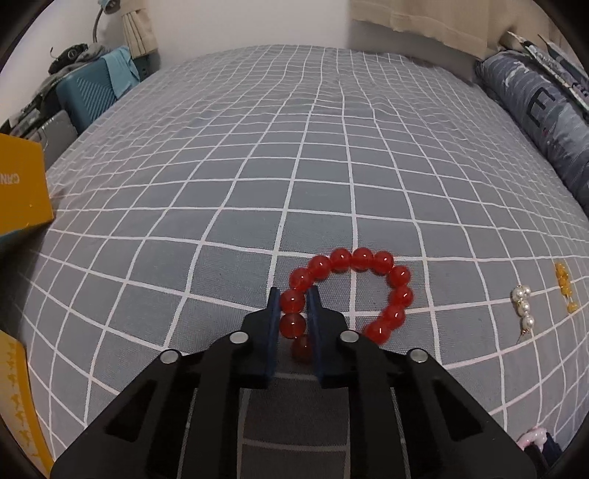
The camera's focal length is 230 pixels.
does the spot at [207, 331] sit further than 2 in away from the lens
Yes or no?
Yes.
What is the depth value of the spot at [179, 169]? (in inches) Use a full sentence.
In this image, the depth of the spot at [179, 169] is roughly 8.3 in.
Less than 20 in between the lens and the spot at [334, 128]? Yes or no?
Yes.
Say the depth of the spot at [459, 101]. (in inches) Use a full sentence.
The spot at [459, 101] is at a depth of 17.4 in.
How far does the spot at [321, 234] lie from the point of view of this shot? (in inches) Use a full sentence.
The z-distance from the camera to the spot at [321, 234] is 5.9 in.
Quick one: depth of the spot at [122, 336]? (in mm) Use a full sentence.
The spot at [122, 336] appears at a camera distance of 99 mm.
